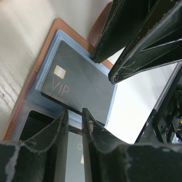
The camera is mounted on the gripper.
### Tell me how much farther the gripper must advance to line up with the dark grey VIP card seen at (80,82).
For the fingertips to be even with the dark grey VIP card seen at (80,82), the arm must advance 0.028m.

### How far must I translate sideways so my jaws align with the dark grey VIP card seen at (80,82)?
Seen from the wrist camera, the dark grey VIP card seen at (80,82) is offset from the fingertips by 0.006m to the right.

